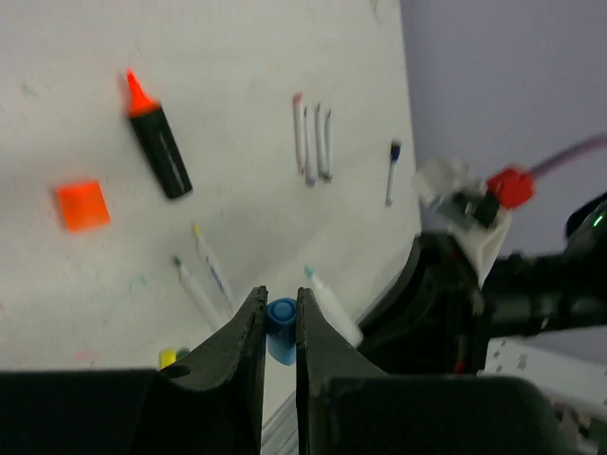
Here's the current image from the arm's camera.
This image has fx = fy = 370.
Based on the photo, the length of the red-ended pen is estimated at 100 mm.
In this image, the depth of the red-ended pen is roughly 276 mm.
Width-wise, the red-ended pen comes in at 25 mm.
